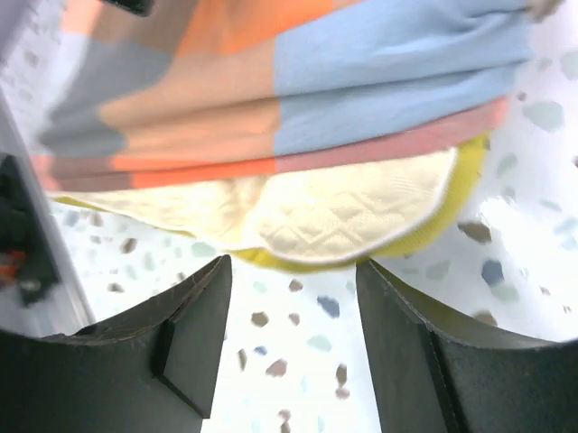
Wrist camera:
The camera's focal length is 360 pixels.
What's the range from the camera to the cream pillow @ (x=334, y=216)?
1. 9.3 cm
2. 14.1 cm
2
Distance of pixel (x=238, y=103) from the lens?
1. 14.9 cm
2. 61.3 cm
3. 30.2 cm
1
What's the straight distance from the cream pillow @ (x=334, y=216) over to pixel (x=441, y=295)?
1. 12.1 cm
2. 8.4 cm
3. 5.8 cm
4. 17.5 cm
1
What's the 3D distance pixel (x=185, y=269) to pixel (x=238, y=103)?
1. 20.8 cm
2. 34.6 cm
1
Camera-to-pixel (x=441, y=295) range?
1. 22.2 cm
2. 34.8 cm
1
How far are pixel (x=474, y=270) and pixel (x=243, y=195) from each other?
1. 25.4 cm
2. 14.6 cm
2
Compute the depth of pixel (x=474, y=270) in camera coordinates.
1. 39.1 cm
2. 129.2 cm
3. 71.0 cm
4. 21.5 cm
4
